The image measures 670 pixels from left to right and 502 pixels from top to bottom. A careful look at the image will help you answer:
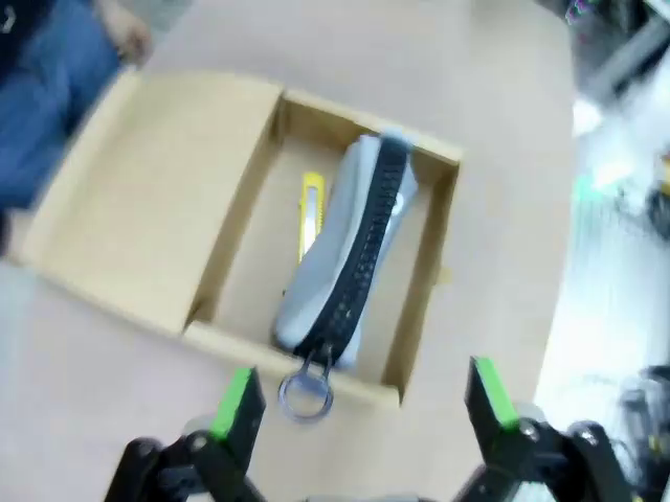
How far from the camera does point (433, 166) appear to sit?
369mm

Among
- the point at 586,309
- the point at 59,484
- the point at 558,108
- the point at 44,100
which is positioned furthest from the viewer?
the point at 586,309

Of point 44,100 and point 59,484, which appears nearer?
point 59,484

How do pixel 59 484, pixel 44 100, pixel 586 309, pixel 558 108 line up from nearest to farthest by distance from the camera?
pixel 59 484
pixel 44 100
pixel 558 108
pixel 586 309

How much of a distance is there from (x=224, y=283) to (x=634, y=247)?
796 mm

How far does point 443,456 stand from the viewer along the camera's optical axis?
362mm

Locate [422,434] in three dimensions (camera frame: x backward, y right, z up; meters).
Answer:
(-0.365, 0.092, -0.188)

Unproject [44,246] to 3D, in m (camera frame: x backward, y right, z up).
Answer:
(-0.281, -0.271, 0.010)

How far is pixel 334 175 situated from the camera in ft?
1.356

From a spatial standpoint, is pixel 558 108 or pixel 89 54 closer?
pixel 89 54

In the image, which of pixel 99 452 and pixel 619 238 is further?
pixel 619 238

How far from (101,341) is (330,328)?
0.817 ft

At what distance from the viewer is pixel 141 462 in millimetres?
76

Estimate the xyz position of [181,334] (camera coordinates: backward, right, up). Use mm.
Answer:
(-274, -119, -60)

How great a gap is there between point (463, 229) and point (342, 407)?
239 millimetres

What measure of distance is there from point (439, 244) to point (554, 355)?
1.213ft

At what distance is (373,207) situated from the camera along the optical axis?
0.295 m

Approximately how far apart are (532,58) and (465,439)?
1.917 feet

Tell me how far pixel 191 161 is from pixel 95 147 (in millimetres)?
117

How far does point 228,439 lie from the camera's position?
0.305 ft

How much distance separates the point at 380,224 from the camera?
294 millimetres

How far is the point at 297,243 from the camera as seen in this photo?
0.392 m

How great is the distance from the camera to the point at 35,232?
0.282 meters
